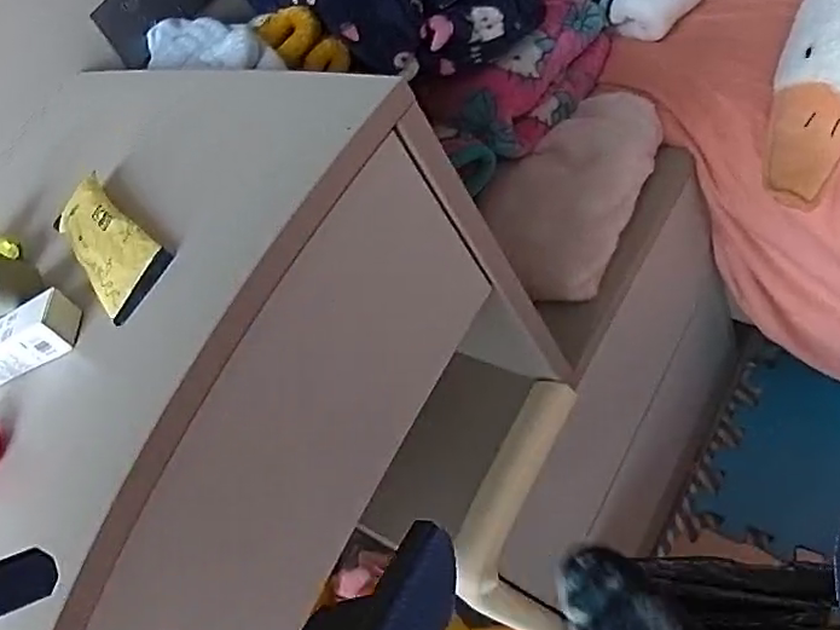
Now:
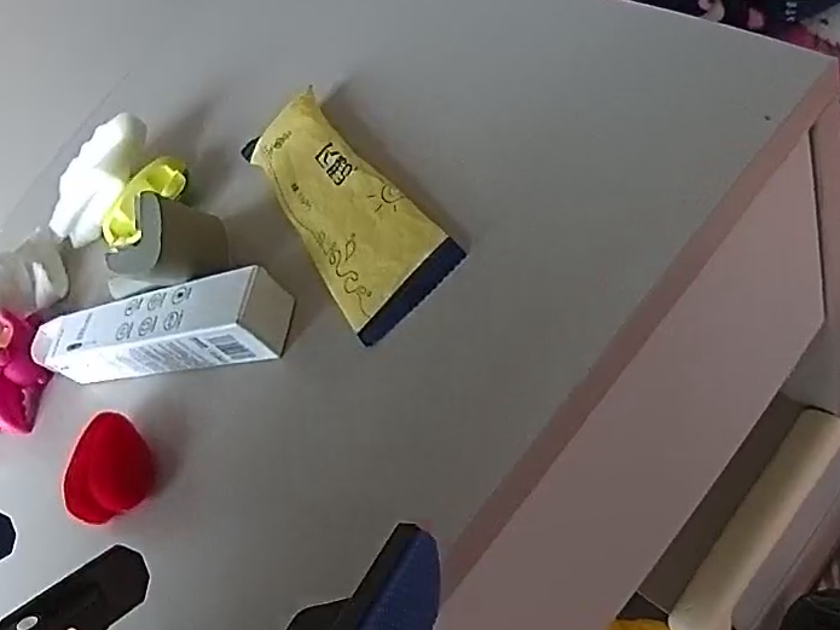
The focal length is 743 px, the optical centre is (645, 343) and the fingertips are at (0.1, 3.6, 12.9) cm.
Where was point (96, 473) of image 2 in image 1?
out of view
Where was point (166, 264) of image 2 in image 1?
out of view
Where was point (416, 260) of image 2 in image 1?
[144, 266]
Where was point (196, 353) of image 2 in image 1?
[23, 356]
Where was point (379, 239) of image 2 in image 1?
[124, 258]
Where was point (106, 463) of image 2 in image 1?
out of view
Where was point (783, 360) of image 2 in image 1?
[455, 329]
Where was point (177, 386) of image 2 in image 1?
[13, 386]
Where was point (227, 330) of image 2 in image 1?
[39, 331]
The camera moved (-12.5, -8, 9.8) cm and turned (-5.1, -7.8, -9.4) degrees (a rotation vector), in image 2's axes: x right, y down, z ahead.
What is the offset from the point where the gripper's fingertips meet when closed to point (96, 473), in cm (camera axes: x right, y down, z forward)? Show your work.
Match in image 1: out of view, so can't triangulate
Depth by eye: about 22.8 cm
Right of the camera: about -21.4 cm
Down from the camera: about 5.1 cm
From the fingertips = (right, down, depth) - fingertips = (-21.4, 5.1, 22.8) - (0.1, 3.6, 12.9) = (-21.5, 1.5, 9.9) cm
Between the fingers? no
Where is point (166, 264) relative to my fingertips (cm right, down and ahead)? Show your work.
Match in image 1: out of view, so can't triangulate
Depth by eye: about 23.8 cm
Right of the camera: about -18.1 cm
Down from the camera: about -3.0 cm
From the fingertips = (right, down, depth) - fingertips = (-18.1, -3.0, 23.8) - (0.1, 3.6, 12.9) = (-18.2, -6.6, 10.9) cm
Between the fingers? no
